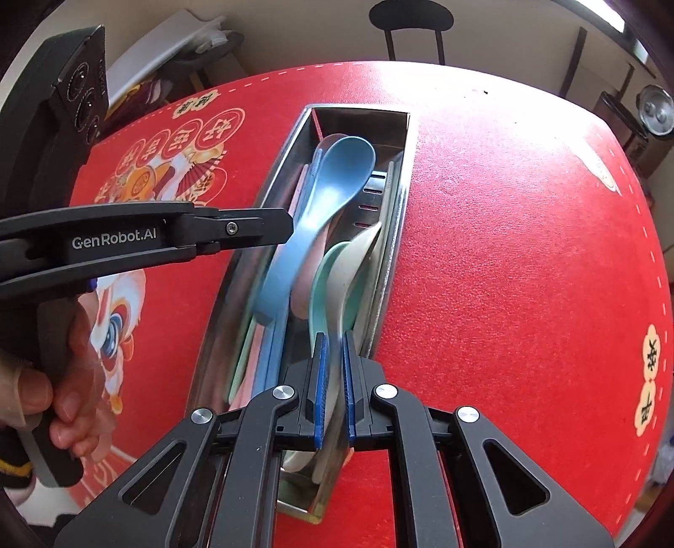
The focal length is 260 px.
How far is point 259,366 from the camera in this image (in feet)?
0.506

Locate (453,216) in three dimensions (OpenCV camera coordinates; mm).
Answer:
(92, -49, 178)

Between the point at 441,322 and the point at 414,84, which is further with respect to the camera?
the point at 414,84

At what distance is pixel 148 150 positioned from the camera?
30.5 centimetres

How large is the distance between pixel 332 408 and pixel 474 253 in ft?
0.459

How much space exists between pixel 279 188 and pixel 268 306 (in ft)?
0.275

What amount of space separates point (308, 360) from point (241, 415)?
0.115 ft

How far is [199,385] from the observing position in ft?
0.428

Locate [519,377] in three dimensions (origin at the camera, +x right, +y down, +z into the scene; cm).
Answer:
(12.6, 6.6, 13.3)

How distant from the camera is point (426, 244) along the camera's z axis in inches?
6.89

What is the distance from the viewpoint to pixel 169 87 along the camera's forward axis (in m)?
0.569

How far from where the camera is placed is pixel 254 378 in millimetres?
153

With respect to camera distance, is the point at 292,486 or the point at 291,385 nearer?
the point at 291,385

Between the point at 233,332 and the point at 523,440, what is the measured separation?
213mm

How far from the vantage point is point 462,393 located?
0.457ft

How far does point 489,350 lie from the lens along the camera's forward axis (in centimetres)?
14.4

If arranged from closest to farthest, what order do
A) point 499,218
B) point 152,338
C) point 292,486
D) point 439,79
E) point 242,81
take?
point 292,486 < point 499,218 < point 152,338 < point 439,79 < point 242,81

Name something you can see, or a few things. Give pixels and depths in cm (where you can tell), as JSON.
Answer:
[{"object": "red tablecloth", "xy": [505, 274], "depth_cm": 15.7}, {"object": "cream spoon", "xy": [357, 261], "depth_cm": 12.5}, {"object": "mint green spoon", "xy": [320, 286]}, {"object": "steel utensil tray", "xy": [392, 261], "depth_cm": 13.2}]
